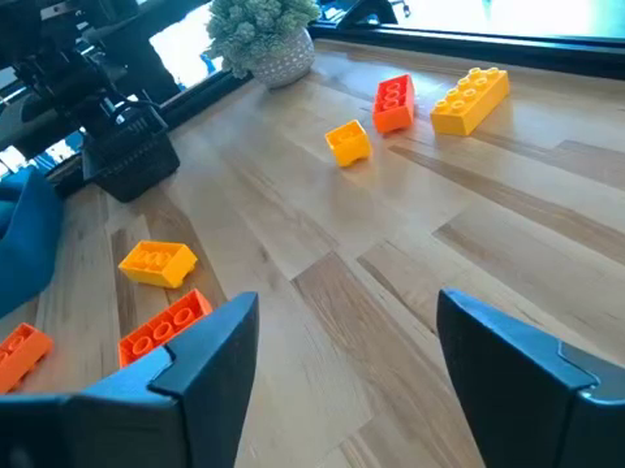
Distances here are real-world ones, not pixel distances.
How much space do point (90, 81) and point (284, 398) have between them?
1.490 ft

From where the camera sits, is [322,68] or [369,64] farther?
[322,68]

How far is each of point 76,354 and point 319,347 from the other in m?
0.220

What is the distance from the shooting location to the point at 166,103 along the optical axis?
27.71 inches

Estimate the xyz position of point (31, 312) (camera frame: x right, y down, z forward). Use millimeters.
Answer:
(-284, 80, 423)

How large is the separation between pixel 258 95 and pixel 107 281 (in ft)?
1.150

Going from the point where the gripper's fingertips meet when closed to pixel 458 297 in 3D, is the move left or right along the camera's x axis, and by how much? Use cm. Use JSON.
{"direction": "right", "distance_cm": 2.4}

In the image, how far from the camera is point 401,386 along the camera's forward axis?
0.681 ft

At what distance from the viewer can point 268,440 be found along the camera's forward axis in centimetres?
21.6

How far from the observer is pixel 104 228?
500 mm

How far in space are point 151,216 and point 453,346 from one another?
1.421ft

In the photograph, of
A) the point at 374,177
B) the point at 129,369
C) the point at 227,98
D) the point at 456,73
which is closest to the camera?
the point at 129,369

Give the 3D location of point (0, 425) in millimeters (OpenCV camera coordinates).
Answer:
(-26, 16, 35)

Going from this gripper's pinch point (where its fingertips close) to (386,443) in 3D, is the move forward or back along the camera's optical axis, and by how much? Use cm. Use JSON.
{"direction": "forward", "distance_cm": 8.2}

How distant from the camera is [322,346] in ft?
0.803

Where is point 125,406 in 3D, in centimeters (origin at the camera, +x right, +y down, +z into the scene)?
(-2.0, 1.8, 4.4)

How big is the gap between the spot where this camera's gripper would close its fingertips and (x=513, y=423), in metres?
0.046

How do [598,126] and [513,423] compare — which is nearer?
[513,423]

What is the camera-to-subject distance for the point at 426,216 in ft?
0.941

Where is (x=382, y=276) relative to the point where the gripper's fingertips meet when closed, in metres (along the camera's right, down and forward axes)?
(0.033, 0.008, 0.155)

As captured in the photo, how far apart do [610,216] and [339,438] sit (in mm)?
185

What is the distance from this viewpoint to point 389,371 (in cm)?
21.6

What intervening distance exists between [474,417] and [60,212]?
640 mm

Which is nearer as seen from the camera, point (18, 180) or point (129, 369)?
point (129, 369)

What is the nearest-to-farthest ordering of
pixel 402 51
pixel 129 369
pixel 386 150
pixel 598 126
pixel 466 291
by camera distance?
1. pixel 129 369
2. pixel 466 291
3. pixel 598 126
4. pixel 386 150
5. pixel 402 51

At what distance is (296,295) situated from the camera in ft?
0.931

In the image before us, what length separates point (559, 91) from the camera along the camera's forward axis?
323 mm
